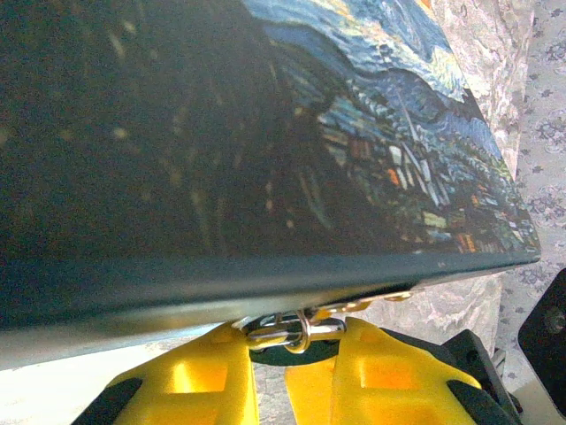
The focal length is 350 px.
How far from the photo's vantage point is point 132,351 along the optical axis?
150mm

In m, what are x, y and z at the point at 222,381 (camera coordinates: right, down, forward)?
(-0.013, 0.034, 0.070)

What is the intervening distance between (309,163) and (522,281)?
25.45 inches

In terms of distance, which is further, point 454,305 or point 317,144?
point 454,305

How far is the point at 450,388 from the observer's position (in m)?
0.060

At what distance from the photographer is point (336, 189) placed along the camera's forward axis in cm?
6.2

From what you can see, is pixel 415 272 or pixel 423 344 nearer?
pixel 415 272

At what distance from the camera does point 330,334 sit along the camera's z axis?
8.2 centimetres

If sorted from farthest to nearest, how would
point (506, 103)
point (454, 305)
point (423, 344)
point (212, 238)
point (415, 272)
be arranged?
point (506, 103)
point (454, 305)
point (423, 344)
point (415, 272)
point (212, 238)

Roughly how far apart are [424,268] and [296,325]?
0.034 m

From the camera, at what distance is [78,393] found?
0.136m

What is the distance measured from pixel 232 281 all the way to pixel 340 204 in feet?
0.083

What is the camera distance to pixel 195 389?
6.4cm

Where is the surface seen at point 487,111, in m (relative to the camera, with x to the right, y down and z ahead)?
(0.234, -0.119, 0.402)

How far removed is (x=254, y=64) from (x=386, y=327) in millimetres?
284

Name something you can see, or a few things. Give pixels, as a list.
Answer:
- gold clasp (358, 305)

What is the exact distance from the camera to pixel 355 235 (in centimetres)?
6.0

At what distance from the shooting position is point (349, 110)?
72 millimetres
